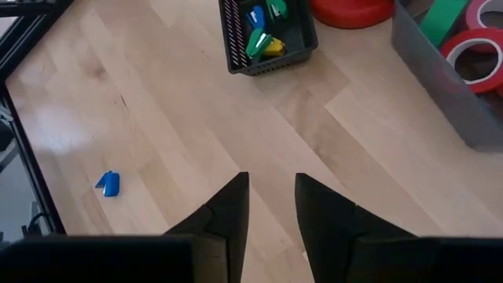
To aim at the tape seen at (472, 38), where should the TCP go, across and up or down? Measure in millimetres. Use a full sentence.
The planar move that aligns the end effector with the tape seen at (472, 38) is 204 mm right and 62 mm up.

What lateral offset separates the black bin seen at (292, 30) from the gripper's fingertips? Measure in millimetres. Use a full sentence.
Relative to the jaws, the side-to-side position of the black bin seen at (292, 30) is 49 mm right.

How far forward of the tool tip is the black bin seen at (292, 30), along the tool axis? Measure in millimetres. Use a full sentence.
To be level with the black bin seen at (292, 30), the gripper must still advance 299 mm.

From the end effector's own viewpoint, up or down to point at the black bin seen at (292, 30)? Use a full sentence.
As shown by the wrist cam, the gripper reaches the black bin seen at (292, 30) in aim by moving up.

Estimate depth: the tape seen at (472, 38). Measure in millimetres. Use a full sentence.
Judging by eye, the tape seen at (472, 38) is 246 mm from the camera.

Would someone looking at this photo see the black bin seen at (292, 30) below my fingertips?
No.

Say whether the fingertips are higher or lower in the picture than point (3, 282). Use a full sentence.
The fingertips are higher in the picture.

